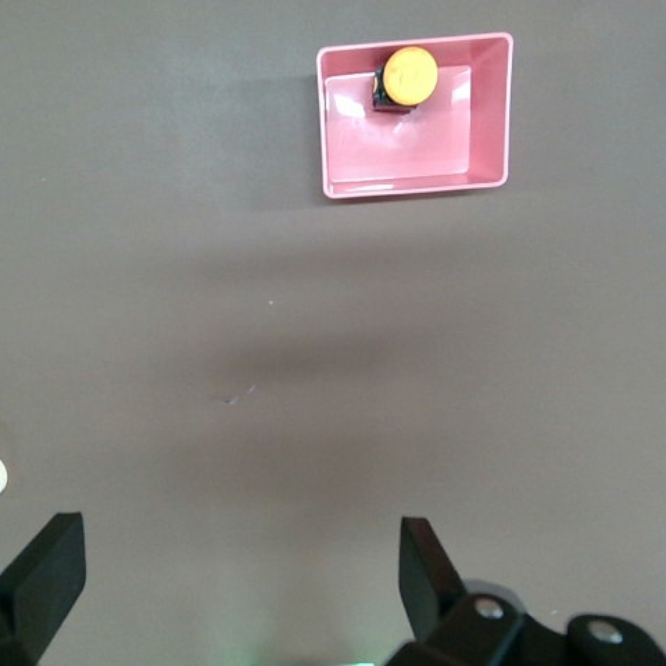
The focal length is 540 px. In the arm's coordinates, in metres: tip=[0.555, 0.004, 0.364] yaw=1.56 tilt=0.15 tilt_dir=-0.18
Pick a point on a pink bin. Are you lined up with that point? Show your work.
Pink bin: at (450, 144)
Going straight down, the gripper lands at: (276, 296)
Gap right in the image ≈ 0.157 m
Gap up in the image ≈ 0.138 m
Image right, in the arm's axes = (cos(yaw), sin(yaw)) = (cos(1.56), sin(1.56)) = (0.011, 1.000)
Image up, in the arm's axes = (-sin(yaw), cos(yaw)) = (-1.000, 0.011)
Move = gap right · image right + gap up · image up = 0.157 · (0.011, 1.000) + 0.138 · (-1.000, 0.011) = (-0.136, 0.159) m
Target = tip + move = (0.555, 0.004) + (-0.136, 0.159) = (0.419, 0.163) m
Length of the move = √((-0.136)² + 0.159²) = 0.209 m
Lined up (within 0.02 m)? 0.209 ≥ 0.02, so no
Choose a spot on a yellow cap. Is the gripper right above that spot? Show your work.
Yellow cap: at (410, 72)
Going straight down, the gripper lands at: (276, 296)
Gap right in the image ≈ 0.101 m
Gap up in the image ≈ 0.182 m
Image right, in the arm's axes = (cos(yaw), sin(yaw)) = (cos(1.56), sin(1.56)) = (0.011, 1.000)
Image up, in the arm's axes = (-sin(yaw), cos(yaw)) = (-1.000, 0.011)
Move = gap right · image right + gap up · image up = 0.101 · (0.011, 1.000) + 0.182 · (-1.000, 0.011) = (-0.181, 0.103) m
Target = tip + move = (0.555, 0.004) + (-0.181, 0.103) = (0.374, 0.107) m
Length of the move = √((-0.181)² + 0.103²) = 0.208 m
Lined up (within 0.02 m)? 0.208 ≥ 0.02, so no
